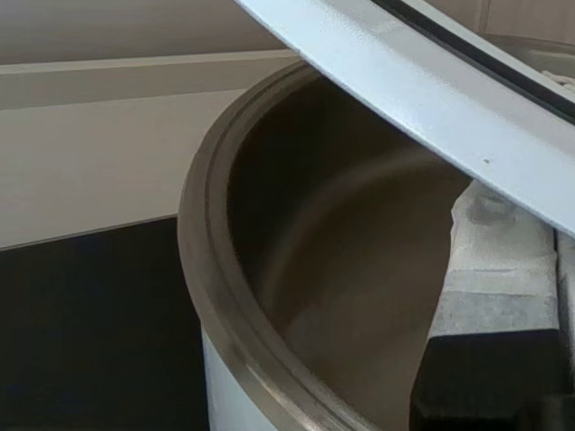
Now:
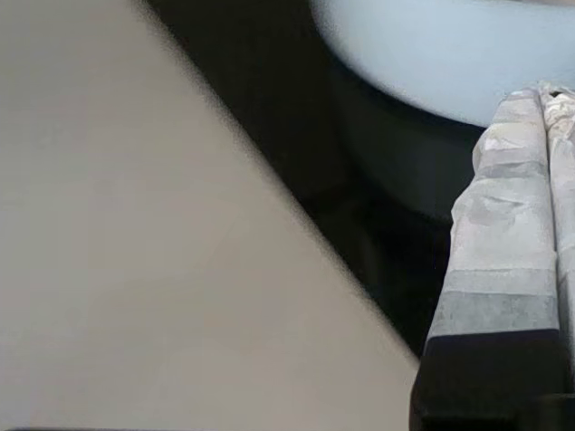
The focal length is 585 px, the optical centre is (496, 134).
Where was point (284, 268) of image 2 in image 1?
out of view
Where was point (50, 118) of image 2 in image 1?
out of view
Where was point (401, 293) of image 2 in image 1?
out of view
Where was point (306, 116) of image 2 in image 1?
out of view
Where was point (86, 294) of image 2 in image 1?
out of view
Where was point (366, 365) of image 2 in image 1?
out of view
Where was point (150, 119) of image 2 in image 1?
out of view
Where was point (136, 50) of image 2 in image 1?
out of view
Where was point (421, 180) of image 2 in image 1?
out of view
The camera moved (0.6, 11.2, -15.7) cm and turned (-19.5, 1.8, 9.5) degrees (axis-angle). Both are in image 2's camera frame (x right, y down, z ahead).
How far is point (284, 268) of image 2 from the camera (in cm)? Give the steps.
In image 1: out of view, so can't triangulate
Estimated depth ≈ 31.3 cm
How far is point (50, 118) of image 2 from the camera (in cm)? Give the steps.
In image 1: out of view, so can't triangulate
Estimated depth ≈ 37.1 cm
